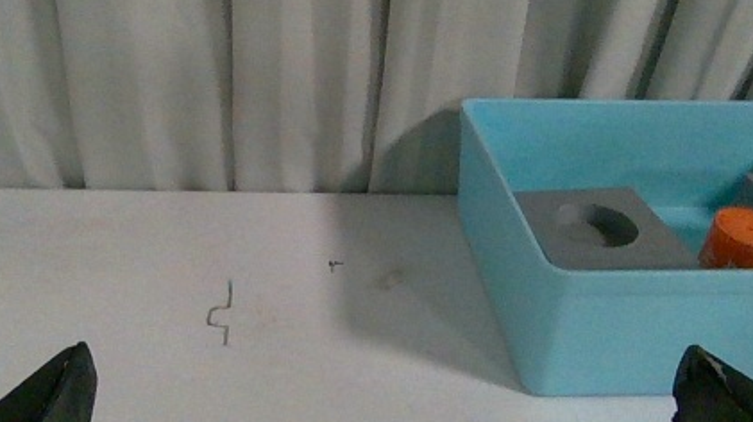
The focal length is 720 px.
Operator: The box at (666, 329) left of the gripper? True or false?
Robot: False.
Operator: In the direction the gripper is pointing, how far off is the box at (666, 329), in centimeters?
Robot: 24.0 cm.
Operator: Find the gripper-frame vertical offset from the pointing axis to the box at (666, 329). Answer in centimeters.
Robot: Down: 19.8 cm.
